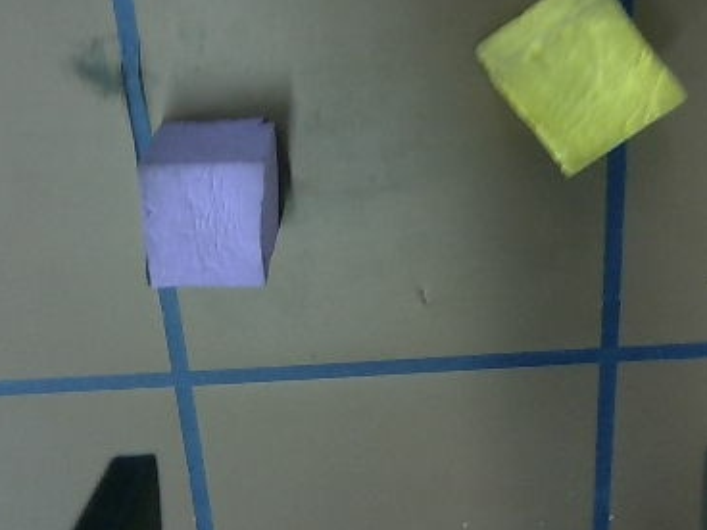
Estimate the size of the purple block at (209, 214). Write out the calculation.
True size ≈ 7.8 cm
Opposite edges: (208, 124), (211, 285)
Size in the image = √((211 - 208)² + (285 - 124)²) = 161 px
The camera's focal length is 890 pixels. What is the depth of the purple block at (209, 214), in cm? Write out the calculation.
Distance from the camera = focal length × true size / size in the image = 890 × 7.8 / 161 = 43.1 cm
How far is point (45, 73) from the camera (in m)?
0.437
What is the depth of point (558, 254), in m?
0.473
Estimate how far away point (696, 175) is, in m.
0.458
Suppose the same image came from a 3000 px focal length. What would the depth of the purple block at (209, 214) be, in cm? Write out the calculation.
Distance from the camera = focal length × true size / size in the image = 3000 × 7.8 / 161 = 145.3 cm
